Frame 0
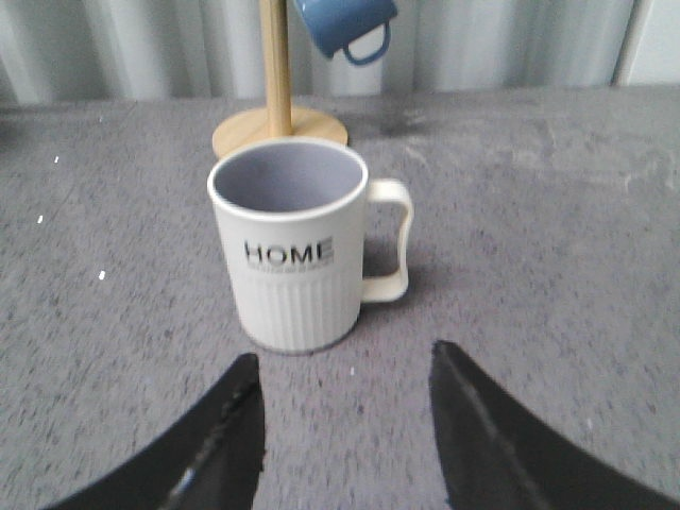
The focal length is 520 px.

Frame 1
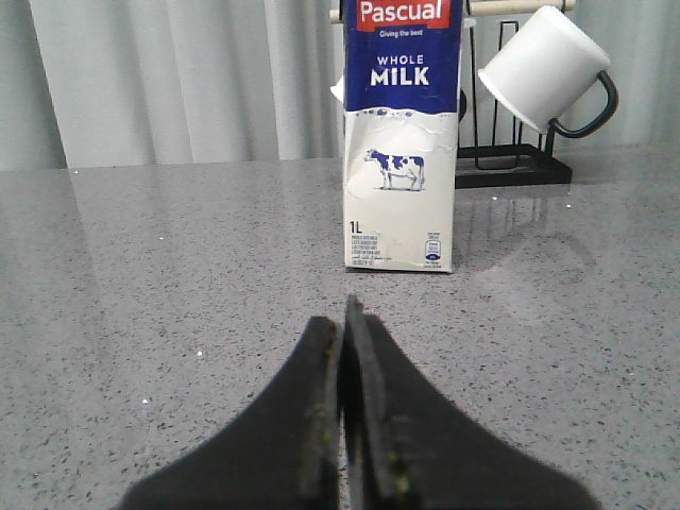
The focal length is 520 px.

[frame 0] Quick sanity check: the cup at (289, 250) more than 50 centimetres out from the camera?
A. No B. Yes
A
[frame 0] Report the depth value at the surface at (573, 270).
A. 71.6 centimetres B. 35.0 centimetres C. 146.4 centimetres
B
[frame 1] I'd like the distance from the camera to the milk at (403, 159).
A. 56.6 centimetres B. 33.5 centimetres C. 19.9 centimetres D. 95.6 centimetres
B
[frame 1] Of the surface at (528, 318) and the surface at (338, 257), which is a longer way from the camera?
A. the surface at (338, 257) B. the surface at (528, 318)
A
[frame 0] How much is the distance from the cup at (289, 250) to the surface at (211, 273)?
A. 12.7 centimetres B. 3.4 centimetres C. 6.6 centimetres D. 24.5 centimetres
A
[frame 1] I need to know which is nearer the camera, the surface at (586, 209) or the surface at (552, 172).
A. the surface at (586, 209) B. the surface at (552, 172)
A
